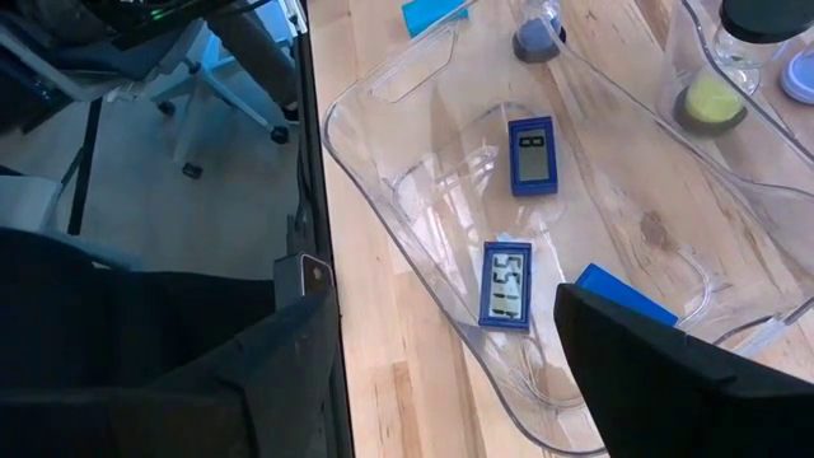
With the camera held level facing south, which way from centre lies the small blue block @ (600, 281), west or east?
west

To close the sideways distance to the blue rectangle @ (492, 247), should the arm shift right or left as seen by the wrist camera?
right

